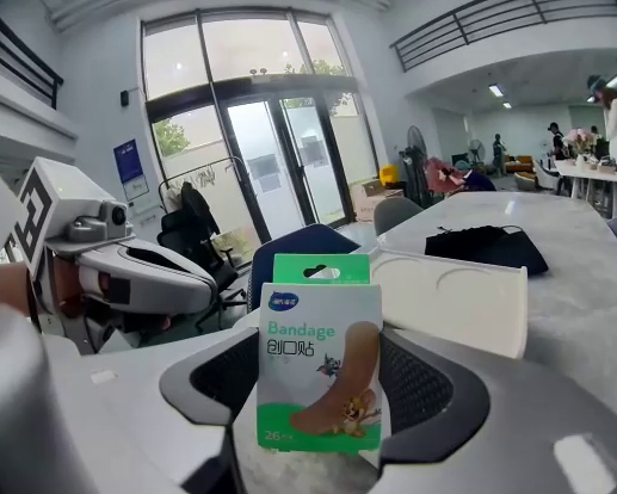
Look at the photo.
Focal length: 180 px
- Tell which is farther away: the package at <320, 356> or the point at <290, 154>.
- the point at <290, 154>
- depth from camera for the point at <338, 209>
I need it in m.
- approx. 3.024 meters
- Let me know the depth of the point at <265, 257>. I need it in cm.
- approx. 56.4 centimeters
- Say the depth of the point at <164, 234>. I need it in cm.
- approx. 150.7 centimeters
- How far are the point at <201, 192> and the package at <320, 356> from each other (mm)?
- approx. 2533 millimeters
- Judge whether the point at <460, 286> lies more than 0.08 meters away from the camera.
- yes
